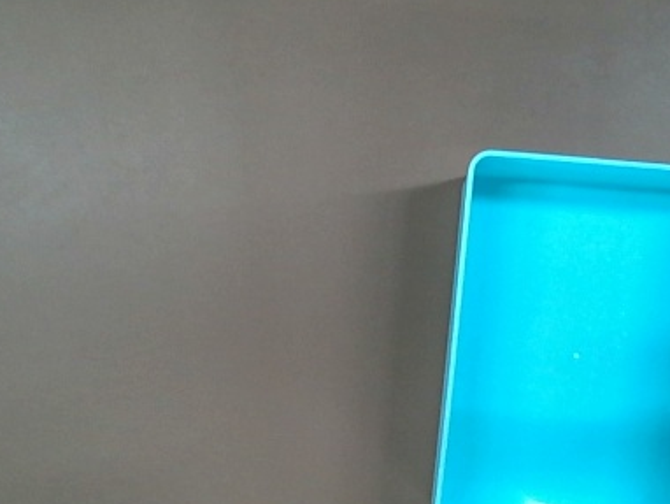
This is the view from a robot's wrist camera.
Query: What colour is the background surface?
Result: Greyish brown
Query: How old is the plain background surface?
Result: Can't tell from the photo
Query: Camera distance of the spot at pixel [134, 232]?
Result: 59.4 centimetres
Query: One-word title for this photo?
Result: Bin
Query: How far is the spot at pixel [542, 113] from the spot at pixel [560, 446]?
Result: 28.7 centimetres
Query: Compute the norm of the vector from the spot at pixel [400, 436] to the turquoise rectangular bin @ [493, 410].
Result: 8.5 centimetres
